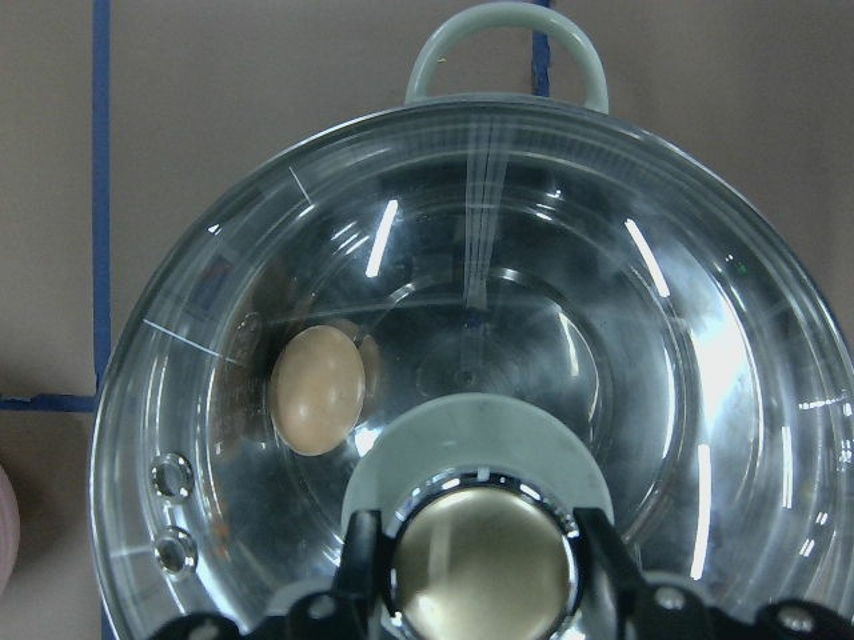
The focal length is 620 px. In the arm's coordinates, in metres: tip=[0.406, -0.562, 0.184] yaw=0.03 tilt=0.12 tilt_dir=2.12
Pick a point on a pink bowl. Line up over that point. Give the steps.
Pink bowl: at (10, 526)
Spot straight below the gripper: (476, 547)
Gap right in the image ~ -0.240 m
Gap up in the image ~ -0.042 m (measured parallel to the ground, though from here the point appears above the landing spot)
Image right, in the arm's axes = (cos(yaw), sin(yaw)) = (cos(0.03), sin(0.03)) = (1.000, 0.030)
Image up, in the arm's axes = (-sin(yaw), cos(yaw)) = (-0.030, 1.000)
Move = gap right * image right + gap up * image up = -0.240 * (1.000, 0.030) + (-0.042) * (-0.030, 1.000) = (-0.239, -0.049) m
Target = tip + move = (0.406, -0.562) + (-0.239, -0.049) = (0.167, -0.611) m
Distance to move = sqrt((-0.239)**2 + (-0.049)**2) = 0.244 m
Lined up to begin with (within 0.02 m)? 0.244 >= 0.02, so no
